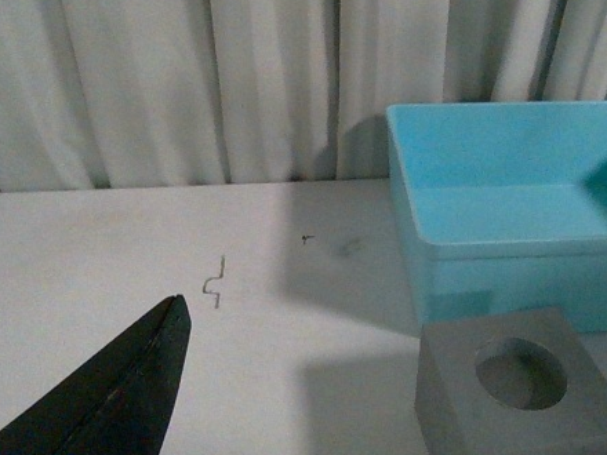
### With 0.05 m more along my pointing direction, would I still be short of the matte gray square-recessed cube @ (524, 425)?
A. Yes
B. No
A

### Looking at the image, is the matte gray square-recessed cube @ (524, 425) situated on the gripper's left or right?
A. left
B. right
B

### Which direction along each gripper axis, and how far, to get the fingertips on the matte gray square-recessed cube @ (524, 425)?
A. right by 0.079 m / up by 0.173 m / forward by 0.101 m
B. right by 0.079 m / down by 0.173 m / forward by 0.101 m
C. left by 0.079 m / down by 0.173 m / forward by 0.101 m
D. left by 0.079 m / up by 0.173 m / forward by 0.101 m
B

